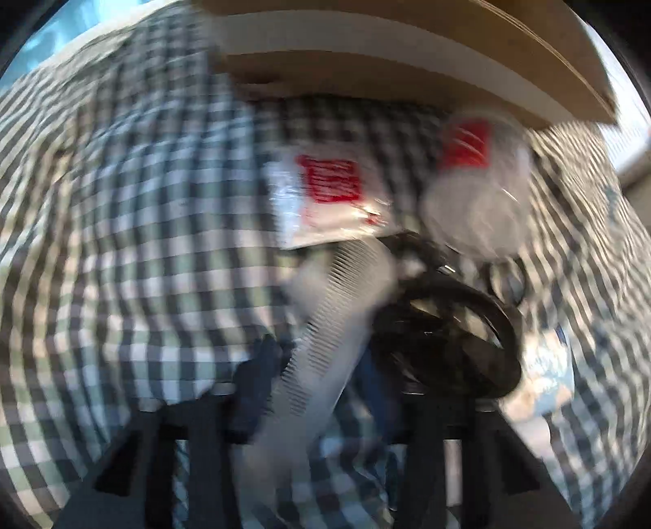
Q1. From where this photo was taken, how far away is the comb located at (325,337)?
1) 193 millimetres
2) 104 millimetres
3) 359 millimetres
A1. 2)

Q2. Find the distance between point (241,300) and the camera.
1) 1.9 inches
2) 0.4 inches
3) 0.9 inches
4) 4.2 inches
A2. 4)

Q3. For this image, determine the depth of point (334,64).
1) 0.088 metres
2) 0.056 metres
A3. 1)

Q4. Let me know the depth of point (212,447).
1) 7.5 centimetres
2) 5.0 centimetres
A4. 2)

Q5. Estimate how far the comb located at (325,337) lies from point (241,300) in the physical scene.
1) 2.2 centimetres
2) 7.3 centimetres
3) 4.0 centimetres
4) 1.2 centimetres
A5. 3)

